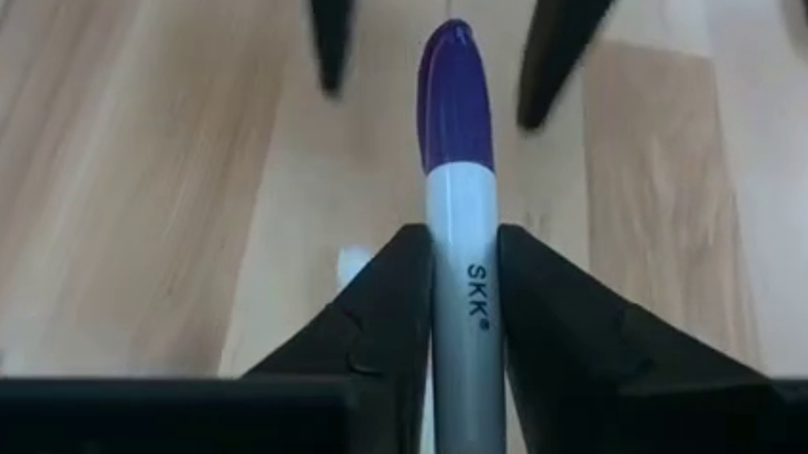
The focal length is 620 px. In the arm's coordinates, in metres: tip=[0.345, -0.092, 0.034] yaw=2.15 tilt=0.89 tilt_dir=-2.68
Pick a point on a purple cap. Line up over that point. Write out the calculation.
Purple cap: pixel (455, 105)
Where the gripper would land: (466, 257)
Gap right in the picture ~ -0.003 m
Gap up in the picture ~ 0.025 m
Picture right, in the arm's axes = (cos(yaw), sin(yaw)) = (cos(2.15), sin(2.15)) = (-0.547, 0.837)
Picture up, in the arm's axes = (-sin(yaw), cos(yaw)) = (-0.837, -0.547)
Move = gap right * picture right + gap up * picture up = -0.003 * (-0.547, 0.837) + 0.025 * (-0.837, -0.547) = (-0.019, -0.016) m
Target = tip + move = (0.345, -0.092) + (-0.019, -0.016) = (0.326, -0.108) m
Length of the move = sqrt((-0.019)**2 + (-0.016)**2) = 0.025 m
Already lined up (within 0.02 m)? 0.025 >= 0.02, so no
